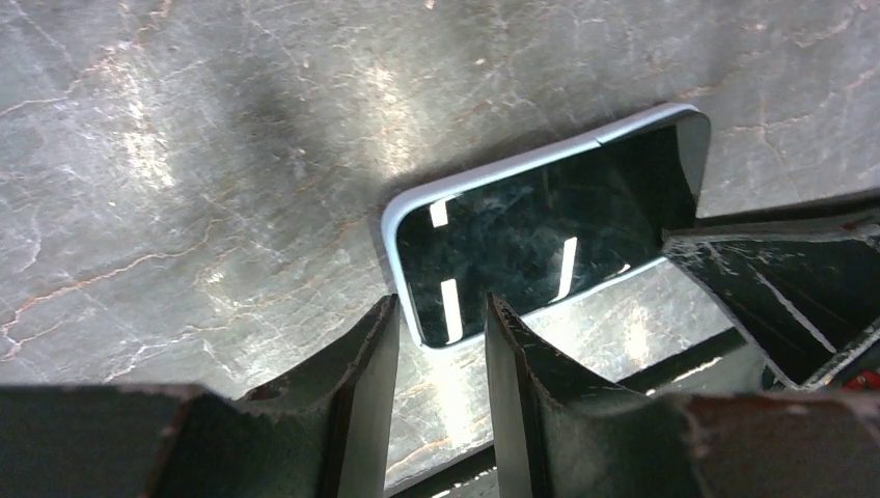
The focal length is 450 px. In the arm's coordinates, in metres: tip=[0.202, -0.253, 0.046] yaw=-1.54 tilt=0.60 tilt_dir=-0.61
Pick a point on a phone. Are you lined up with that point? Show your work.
Phone: at (535, 227)
Spot straight below the gripper: (415, 272)
Error right in the image: about 0.052 m
Error up in the image: about 0.011 m
Image right, in the arm's axes = (cos(yaw), sin(yaw)) = (cos(-1.54), sin(-1.54)) = (0.031, -1.000)
Image up, in the arm's axes = (-sin(yaw), cos(yaw)) = (1.000, 0.031)
Move = error right * image right + error up * image up = 0.052 * (0.031, -1.000) + 0.011 * (1.000, 0.031) = (0.013, -0.052) m
New position = tip + move = (0.202, -0.253) + (0.013, -0.052) = (0.215, -0.305) m
Distance to move = sqrt(0.013^2 + (-0.052)^2) = 0.054 m
Lined up (within 0.02 m)? 0.054 >= 0.02, so no
